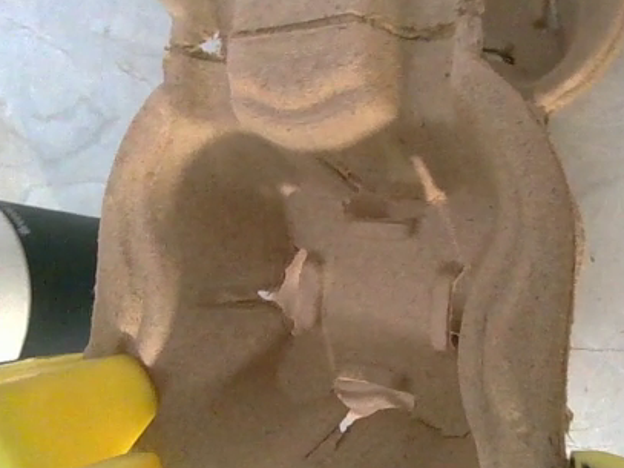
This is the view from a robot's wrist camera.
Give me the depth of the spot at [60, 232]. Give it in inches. 10.0 inches
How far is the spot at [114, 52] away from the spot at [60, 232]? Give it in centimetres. 13.2 centimetres
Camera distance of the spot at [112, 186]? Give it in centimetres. 14.0 centimetres
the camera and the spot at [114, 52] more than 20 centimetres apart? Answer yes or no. yes
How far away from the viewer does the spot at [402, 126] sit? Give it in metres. 0.109 metres
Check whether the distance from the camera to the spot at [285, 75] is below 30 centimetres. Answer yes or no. yes
